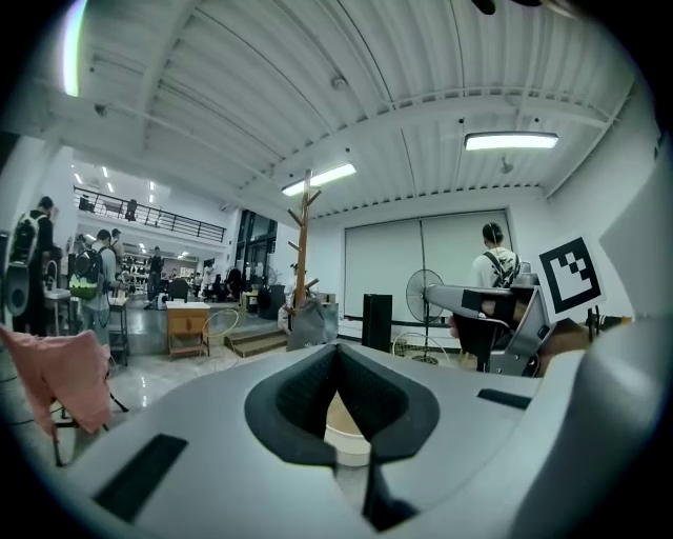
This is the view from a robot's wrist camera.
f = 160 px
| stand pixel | (304, 247) |
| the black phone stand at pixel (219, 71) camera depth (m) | No black phone stand visible. |
